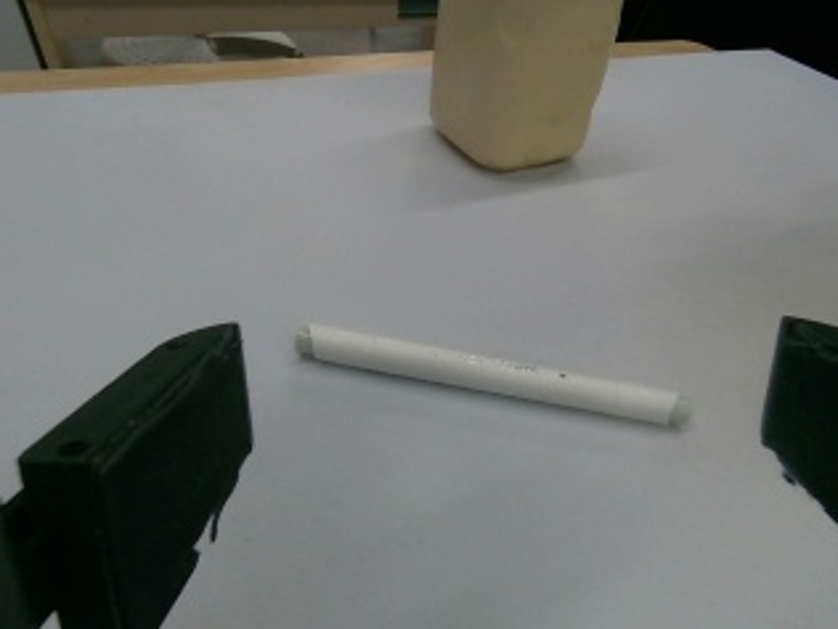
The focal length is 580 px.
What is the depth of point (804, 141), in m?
0.441
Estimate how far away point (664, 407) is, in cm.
21.0
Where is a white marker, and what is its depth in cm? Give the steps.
Pixel: (388, 356)
Opposite edges: (298, 339), (689, 412)
Apparent size = √((689 − 298)² + (412 − 339)²) = 398 px
Real size ≈ 14.8 cm
Depth = focal length × real size / apparent size = 580 × 14.8 / 398 = 21.6 cm
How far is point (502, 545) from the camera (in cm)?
17.2
